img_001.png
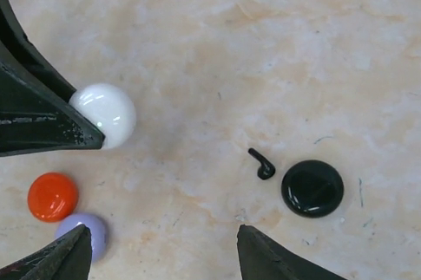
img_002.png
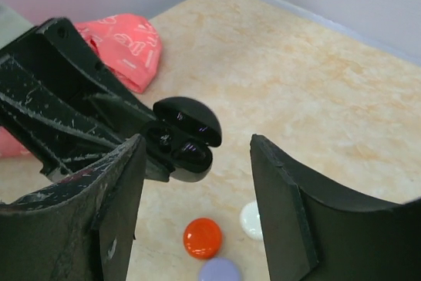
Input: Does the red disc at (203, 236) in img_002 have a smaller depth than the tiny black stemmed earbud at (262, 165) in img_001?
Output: nope
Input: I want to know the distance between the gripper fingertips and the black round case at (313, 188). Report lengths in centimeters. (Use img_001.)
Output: 17.1 centimetres
